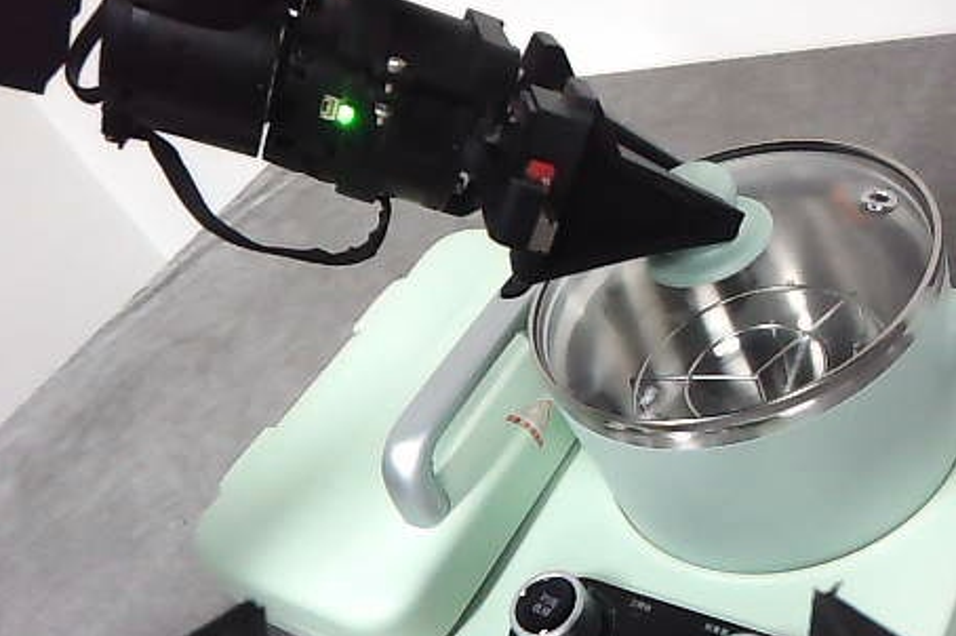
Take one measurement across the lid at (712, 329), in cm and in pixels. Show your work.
True span ≈ 15.2 cm
Endpoints: (588, 426), (912, 175)
Apparent span = √((912 - 588)² + (426 - 175)²) = 410 px
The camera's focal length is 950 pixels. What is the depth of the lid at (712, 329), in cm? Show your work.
Distance = focal length × true span / apparent span = 950 × 15.2 / 410 = 35.2 cm
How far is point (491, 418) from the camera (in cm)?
43.8
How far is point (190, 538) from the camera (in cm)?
63.6
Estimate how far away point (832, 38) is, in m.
0.742
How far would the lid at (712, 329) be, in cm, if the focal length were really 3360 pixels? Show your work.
Distance = focal length × true span / apparent span = 3360 × 15.2 / 410 = 124.6 cm
